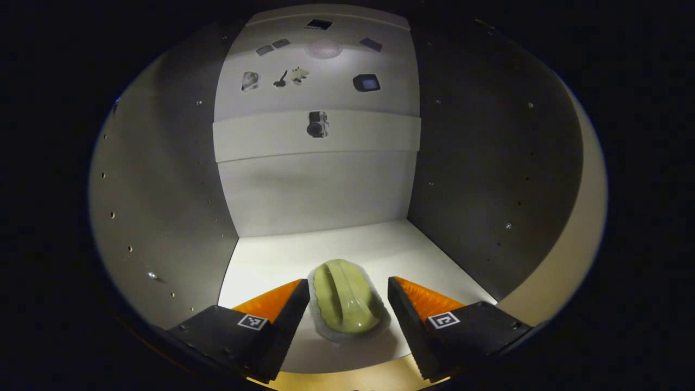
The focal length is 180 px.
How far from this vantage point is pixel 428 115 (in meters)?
0.250

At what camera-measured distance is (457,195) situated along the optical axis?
22.2cm

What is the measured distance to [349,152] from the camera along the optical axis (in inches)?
10.77

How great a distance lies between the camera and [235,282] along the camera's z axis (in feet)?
0.608

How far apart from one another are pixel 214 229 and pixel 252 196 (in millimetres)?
93

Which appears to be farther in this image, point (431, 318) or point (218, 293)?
point (218, 293)

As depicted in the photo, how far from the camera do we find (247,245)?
270 millimetres

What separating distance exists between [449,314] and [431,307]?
0.019 metres

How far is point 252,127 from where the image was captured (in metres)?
0.218

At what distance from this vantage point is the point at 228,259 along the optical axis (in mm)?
222

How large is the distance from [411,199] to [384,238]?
0.113m

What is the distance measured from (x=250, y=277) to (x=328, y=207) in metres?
0.191

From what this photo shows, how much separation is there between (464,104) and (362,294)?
301 millimetres

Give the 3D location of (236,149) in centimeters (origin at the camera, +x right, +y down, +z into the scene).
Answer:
(-17.4, -8.9, 22.4)

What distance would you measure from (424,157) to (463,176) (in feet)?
0.326

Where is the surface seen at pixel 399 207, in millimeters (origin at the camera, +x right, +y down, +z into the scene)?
(112, 21, 352)

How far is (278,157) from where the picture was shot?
25.0cm

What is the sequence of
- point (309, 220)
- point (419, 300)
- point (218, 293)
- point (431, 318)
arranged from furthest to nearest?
point (309, 220) > point (218, 293) > point (419, 300) > point (431, 318)

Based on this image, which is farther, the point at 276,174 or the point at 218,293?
the point at 276,174

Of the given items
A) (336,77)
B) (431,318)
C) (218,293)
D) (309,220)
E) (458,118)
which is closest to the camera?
(431,318)

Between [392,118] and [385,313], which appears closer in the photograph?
[385,313]

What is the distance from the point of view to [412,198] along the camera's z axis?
13.51 inches

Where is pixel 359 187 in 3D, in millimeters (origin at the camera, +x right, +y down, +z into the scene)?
(23, -23, 307)
